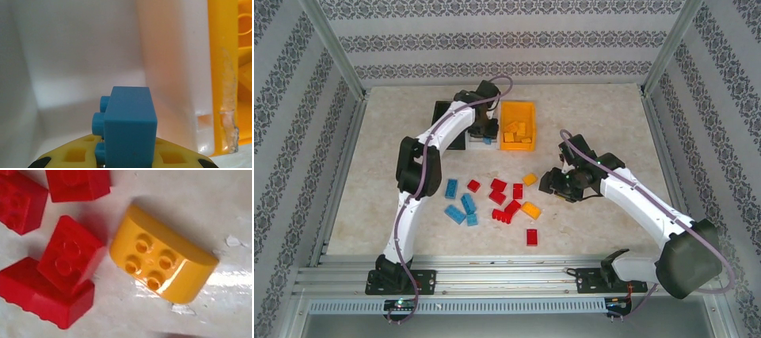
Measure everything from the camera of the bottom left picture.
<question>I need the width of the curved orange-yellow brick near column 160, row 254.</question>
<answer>3.6 cm.</answer>
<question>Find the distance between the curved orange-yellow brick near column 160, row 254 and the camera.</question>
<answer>19.5 cm.</answer>
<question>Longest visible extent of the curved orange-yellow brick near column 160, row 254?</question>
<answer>5.9 cm.</answer>
